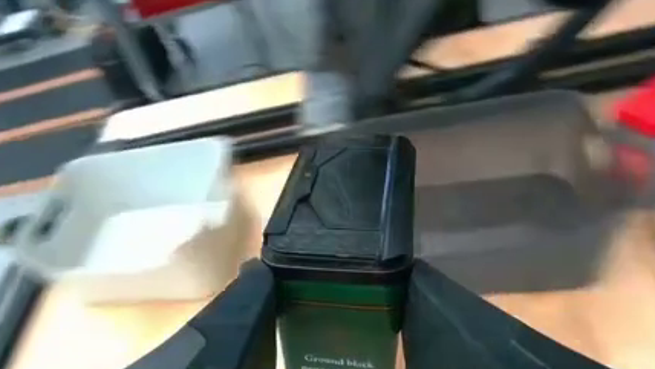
<question>How far would I have to move to get from the surface at (x=17, y=86) to the dark grey-black tin at pixel (x=338, y=230) in a straight line?
A) 3.879 metres B) 2.399 metres C) 6.273 metres D) 10.143 metres</question>
<answer>A) 3.879 metres</answer>
<question>Out of the dark grey-black tin at pixel (x=338, y=230) and the surface at (x=114, y=300), which is closer in?
A) the surface at (x=114, y=300) B) the dark grey-black tin at pixel (x=338, y=230)</question>
<answer>B) the dark grey-black tin at pixel (x=338, y=230)</answer>
<question>Depth check: is the surface at (x=98, y=328) in front of the surface at (x=253, y=112) from the camera's point of view?
A) No B) Yes</question>
<answer>B) Yes</answer>
<question>Checking: how far is the surface at (x=17, y=86) from my camera right now?
A) 3.267 metres B) 1.674 metres</question>
<answer>A) 3.267 metres</answer>
<question>Let me know how far beyond the surface at (x=377, y=52) the surface at (x=237, y=92) sits along the viewing direction.
A) 0.822 metres B) 0.450 metres</question>
<answer>B) 0.450 metres</answer>
<question>distance camera the surface at (x=496, y=228)
A) 0.777 metres B) 1.446 metres C) 0.418 metres D) 0.225 metres</question>
<answer>C) 0.418 metres</answer>
<question>What is the true 3D distance from the surface at (x=377, y=52) to the surface at (x=114, y=300)?
A) 0.177 metres B) 0.354 metres</question>
<answer>B) 0.354 metres</answer>
